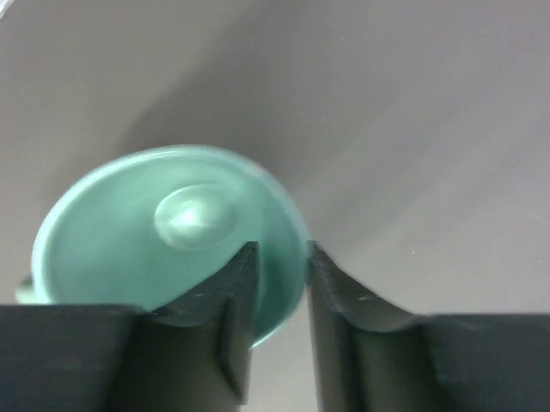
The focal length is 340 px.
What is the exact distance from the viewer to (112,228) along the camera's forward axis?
144 millimetres

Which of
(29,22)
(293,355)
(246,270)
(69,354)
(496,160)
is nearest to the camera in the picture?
(69,354)

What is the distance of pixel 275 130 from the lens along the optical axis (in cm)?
16.6

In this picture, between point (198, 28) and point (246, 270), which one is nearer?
point (246, 270)

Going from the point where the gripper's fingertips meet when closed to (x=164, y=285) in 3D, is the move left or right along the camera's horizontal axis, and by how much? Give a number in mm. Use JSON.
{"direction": "left", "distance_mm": 56}

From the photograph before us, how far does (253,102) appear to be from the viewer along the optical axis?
160mm

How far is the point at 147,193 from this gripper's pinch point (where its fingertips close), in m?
0.065

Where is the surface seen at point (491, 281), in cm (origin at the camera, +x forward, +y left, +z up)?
(20.8, -13.3, -4.7)

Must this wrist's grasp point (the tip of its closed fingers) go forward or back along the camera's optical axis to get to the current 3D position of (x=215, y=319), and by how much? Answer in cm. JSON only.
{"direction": "back", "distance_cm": 8.2}

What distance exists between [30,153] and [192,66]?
8.7 centimetres

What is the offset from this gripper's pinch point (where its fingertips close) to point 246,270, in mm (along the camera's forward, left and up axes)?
(-40, 12, -2)

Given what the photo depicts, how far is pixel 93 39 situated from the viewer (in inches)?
5.77

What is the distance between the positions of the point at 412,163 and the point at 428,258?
60 millimetres

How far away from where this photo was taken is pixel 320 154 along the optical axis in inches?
6.74

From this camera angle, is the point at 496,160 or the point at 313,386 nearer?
the point at 496,160

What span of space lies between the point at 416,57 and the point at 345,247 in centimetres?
10.4

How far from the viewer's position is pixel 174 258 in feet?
0.543

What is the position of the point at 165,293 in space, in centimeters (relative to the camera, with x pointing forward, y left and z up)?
(15.8, 5.4, -4.1)

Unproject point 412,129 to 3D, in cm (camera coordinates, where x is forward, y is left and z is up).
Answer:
(17.2, -6.9, 4.0)

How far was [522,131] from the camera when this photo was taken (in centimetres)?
17.9

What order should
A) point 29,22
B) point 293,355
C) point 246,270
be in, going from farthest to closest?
1. point 293,355
2. point 29,22
3. point 246,270

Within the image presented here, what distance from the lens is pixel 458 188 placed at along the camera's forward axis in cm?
18.6

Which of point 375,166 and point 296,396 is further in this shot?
point 296,396

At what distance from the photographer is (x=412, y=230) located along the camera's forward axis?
19.0cm

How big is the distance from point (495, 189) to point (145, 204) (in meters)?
0.187

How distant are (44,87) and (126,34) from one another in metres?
0.045
